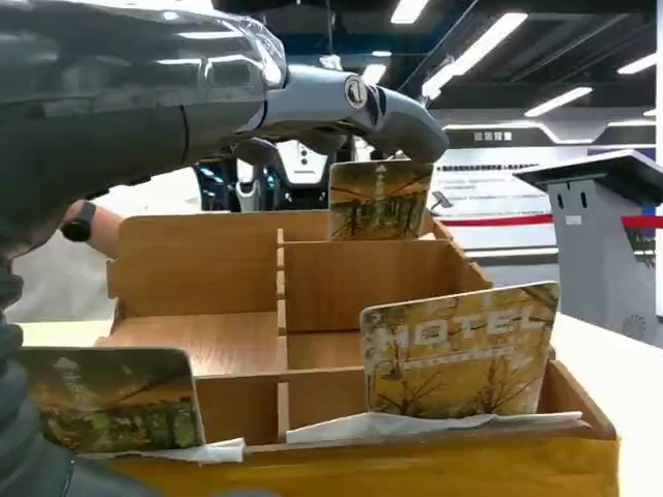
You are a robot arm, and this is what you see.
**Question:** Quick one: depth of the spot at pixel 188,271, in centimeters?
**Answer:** 27.5 centimeters

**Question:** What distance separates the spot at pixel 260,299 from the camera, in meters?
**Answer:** 0.283 meters

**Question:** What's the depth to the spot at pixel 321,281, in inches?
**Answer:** 10.1 inches

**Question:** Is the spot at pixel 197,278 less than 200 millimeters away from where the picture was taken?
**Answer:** no

